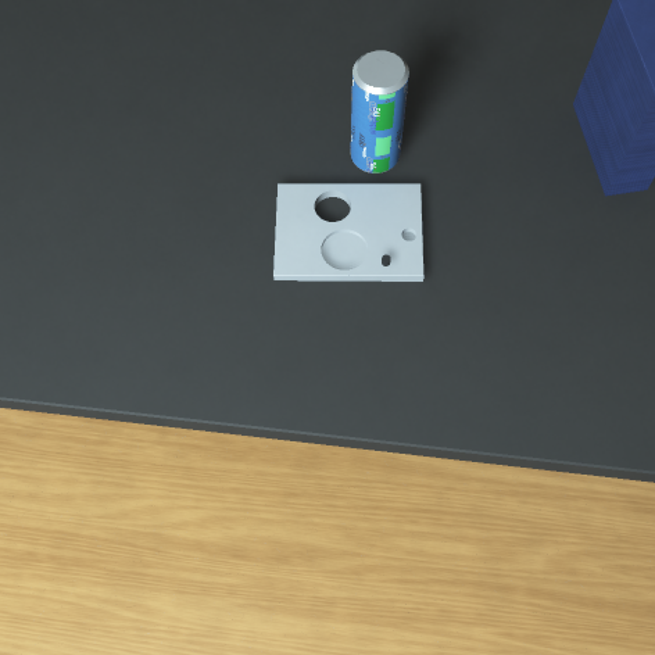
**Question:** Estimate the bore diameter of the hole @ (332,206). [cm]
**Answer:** 4cm

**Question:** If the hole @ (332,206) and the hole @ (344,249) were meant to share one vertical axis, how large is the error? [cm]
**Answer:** 5cm

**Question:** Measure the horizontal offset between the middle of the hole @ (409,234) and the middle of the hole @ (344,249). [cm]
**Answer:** 7cm

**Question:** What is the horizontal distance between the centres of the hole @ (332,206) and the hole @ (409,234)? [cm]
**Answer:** 8cm

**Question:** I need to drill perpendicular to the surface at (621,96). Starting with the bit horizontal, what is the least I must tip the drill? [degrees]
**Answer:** 0°

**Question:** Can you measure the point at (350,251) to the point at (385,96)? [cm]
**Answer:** 16cm

